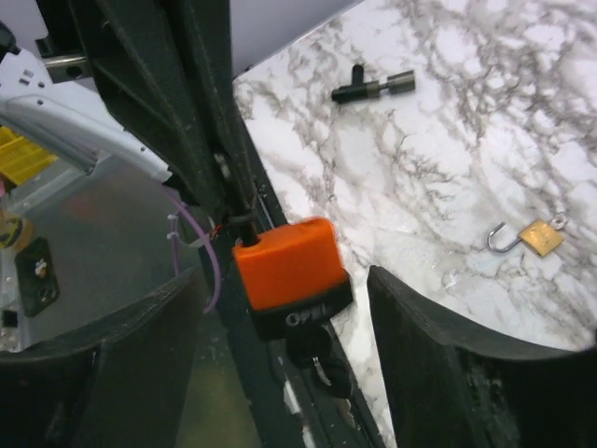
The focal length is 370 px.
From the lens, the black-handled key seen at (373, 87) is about 562 millimeters away.
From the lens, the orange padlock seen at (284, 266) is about 143 millimeters away.
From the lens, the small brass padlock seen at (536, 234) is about 422 millimeters away.
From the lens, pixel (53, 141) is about 666 millimeters away.
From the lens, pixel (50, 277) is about 667 millimeters away.
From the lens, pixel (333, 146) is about 573 millimeters away.
